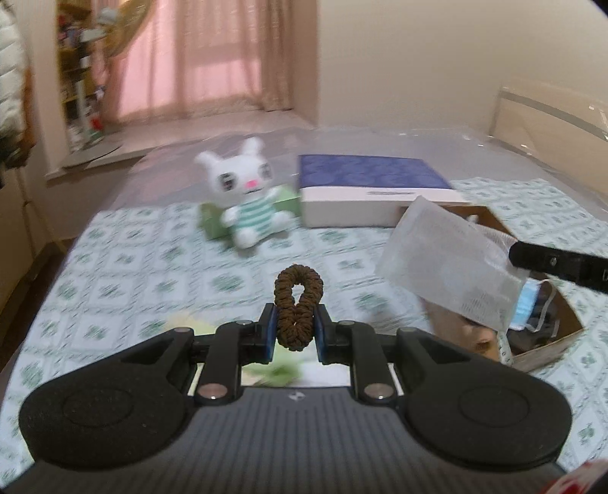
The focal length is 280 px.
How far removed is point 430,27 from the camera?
1.053 metres

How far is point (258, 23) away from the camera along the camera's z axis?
149.5cm

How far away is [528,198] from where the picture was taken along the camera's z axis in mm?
683

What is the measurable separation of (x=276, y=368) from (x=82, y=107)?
1.600m

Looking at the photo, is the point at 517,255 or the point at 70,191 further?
the point at 70,191

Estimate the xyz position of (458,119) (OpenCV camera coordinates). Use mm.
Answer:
(964, -724, 1383)

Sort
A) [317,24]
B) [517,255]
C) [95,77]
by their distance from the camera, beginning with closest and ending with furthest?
[517,255]
[317,24]
[95,77]

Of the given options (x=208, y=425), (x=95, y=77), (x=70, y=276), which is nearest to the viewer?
(x=208, y=425)

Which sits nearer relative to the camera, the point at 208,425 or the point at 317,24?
the point at 208,425

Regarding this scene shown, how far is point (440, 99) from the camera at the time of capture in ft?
4.266

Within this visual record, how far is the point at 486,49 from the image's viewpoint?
1130mm

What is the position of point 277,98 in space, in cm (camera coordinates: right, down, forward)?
(-13.1, -98.3, 178.7)

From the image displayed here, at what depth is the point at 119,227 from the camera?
0.538 m

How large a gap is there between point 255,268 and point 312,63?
118.2 cm

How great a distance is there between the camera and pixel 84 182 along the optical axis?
3.738ft

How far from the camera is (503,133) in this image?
136.9 centimetres

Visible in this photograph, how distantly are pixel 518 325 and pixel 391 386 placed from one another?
37.6 cm

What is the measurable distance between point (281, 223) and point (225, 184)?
0.406 feet

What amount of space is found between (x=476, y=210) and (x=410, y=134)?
848mm

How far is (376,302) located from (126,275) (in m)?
0.407

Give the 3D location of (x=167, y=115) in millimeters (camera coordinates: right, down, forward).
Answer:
(-917, -895, 1728)

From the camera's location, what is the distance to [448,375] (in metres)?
0.061

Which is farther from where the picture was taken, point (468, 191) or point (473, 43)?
point (473, 43)
